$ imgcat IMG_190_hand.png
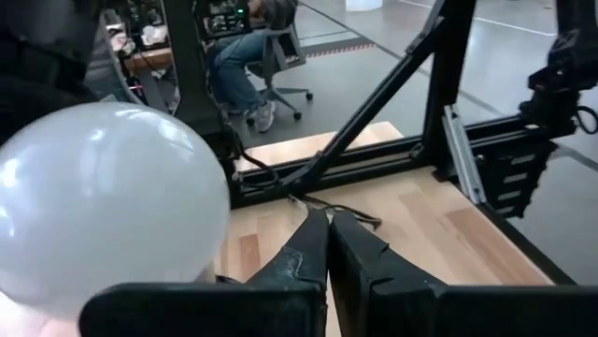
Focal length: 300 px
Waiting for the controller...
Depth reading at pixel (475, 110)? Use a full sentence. By my estimate, pixel (475, 110) is 7.6 feet from the camera.
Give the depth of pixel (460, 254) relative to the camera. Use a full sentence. The photo places pixel (460, 254) at a depth of 1.2 feet.
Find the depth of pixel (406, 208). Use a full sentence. The z-distance from the camera to pixel (406, 208) is 1.5 feet.
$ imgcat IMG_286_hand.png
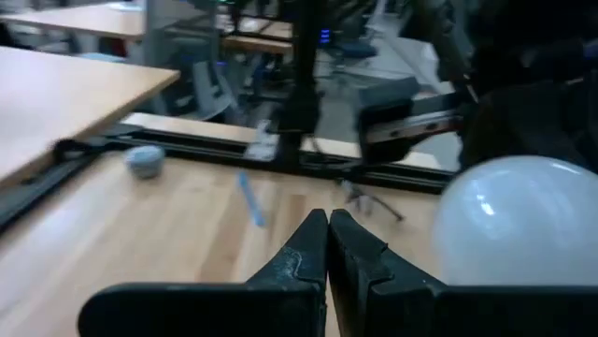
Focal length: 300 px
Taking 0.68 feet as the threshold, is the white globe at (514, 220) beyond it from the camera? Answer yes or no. no
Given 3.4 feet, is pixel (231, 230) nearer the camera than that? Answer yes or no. yes
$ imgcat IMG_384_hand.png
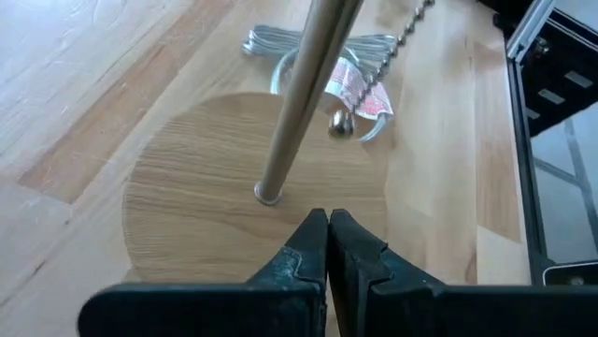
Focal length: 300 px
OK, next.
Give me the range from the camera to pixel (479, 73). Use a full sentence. Measured from the camera, pixel (479, 73) is 1.2 feet away.
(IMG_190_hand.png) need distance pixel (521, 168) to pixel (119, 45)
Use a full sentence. The real-world distance between pixel (521, 168) and pixel (119, 45) is approximately 6.1 feet.
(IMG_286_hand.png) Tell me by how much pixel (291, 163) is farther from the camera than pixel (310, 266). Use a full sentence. From the viewpoint, pixel (291, 163) is farther than pixel (310, 266) by approximately 1.8 feet.
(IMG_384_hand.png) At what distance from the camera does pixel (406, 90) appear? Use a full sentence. Pixel (406, 90) lies at roughly 1.0 feet from the camera.
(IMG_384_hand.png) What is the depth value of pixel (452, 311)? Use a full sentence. Pixel (452, 311) is at a depth of 0.1 feet.
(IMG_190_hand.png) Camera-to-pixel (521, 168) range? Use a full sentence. The range from the camera to pixel (521, 168) is 1.8 feet.
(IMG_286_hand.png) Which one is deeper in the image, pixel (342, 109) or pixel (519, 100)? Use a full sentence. Of pixel (519, 100) and pixel (342, 109), the one sitting further away is pixel (342, 109).
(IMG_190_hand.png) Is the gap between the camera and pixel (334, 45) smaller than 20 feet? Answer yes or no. yes
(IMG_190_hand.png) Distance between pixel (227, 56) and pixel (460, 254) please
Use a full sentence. Taking depth into account, pixel (227, 56) and pixel (460, 254) are 7.2 feet apart.
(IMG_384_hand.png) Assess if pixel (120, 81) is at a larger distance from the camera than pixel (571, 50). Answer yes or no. no
